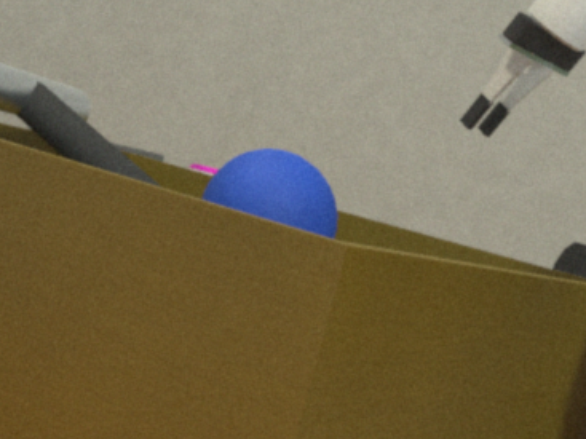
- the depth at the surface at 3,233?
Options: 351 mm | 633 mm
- 351 mm
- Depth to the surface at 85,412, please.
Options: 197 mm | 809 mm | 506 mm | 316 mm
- 316 mm
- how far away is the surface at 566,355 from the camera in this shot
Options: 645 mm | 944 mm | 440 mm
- 440 mm
